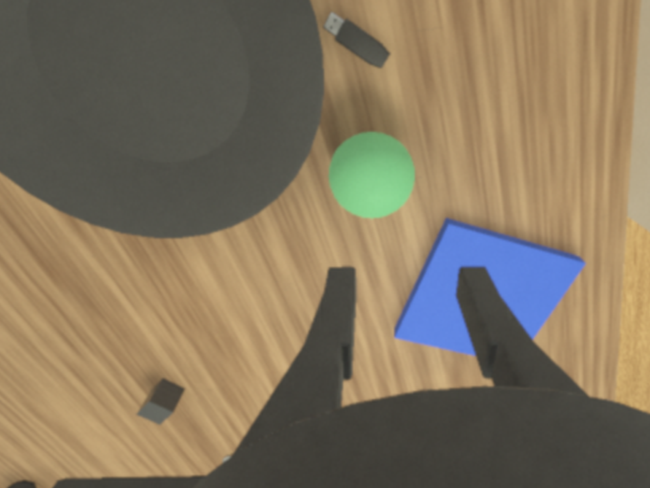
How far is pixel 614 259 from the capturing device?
202mm

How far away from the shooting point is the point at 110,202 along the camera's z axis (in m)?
0.20

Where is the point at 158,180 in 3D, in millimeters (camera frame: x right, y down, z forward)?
(-85, -37, 198)

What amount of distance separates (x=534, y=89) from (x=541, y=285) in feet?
0.41

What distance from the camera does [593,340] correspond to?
0.791ft

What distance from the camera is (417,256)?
0.22 m

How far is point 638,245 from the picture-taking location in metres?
1.07

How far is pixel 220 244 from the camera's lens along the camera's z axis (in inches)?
8.94

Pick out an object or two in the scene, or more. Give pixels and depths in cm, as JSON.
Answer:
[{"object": "plate", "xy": [104, 16], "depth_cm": 16.0}, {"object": "block", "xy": [161, 401], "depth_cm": 28.8}, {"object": "ball", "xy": [371, 175], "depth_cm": 14.7}, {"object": "plug", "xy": [356, 40], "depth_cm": 14.8}, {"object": "tile", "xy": [512, 271], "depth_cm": 20.6}]

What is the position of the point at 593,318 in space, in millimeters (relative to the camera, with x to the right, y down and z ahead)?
(195, 52, 230)

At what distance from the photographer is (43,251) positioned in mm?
243

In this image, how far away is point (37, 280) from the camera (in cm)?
25.7
